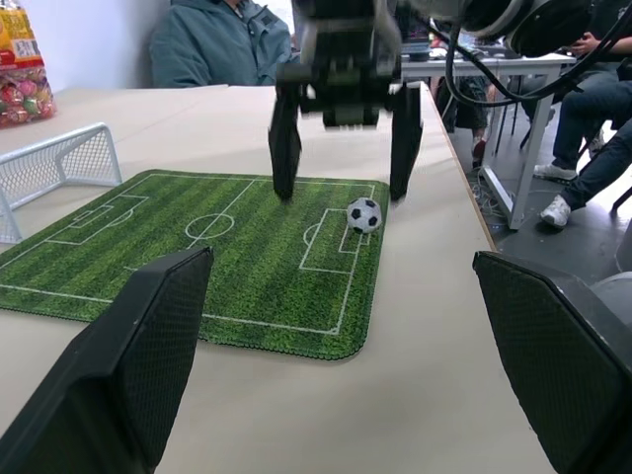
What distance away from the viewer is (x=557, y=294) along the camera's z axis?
7.1 centimetres

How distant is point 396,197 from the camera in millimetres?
249

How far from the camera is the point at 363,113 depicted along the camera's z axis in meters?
0.255

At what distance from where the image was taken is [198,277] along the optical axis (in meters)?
0.093

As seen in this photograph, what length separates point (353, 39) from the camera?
21.3 cm

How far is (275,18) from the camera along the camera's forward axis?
3.711 ft

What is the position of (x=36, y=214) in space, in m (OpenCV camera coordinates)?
(-0.227, -0.020, 0.312)

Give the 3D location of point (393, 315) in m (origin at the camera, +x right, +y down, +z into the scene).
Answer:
(0.038, 0.037, 0.189)

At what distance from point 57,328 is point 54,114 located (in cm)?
63.4

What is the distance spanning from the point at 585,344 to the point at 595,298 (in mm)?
12

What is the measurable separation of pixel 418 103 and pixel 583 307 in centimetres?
19.1

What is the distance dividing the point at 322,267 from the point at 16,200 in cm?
28.7

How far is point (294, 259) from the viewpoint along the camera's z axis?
0.236 meters

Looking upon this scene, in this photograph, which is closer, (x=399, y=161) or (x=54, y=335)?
(x=54, y=335)

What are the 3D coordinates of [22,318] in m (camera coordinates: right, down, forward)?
(-0.153, 0.042, 0.200)

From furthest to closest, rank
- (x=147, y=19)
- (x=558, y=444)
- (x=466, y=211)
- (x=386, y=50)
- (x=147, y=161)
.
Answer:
(x=147, y=19) → (x=147, y=161) → (x=466, y=211) → (x=386, y=50) → (x=558, y=444)

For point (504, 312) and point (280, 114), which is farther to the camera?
point (280, 114)

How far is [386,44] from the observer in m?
0.220

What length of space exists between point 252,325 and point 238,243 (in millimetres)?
81

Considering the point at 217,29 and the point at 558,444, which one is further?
the point at 217,29

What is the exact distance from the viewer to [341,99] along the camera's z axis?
24.2 centimetres

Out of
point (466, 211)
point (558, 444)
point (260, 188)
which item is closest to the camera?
point (558, 444)

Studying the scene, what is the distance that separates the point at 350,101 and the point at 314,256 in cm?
9.9
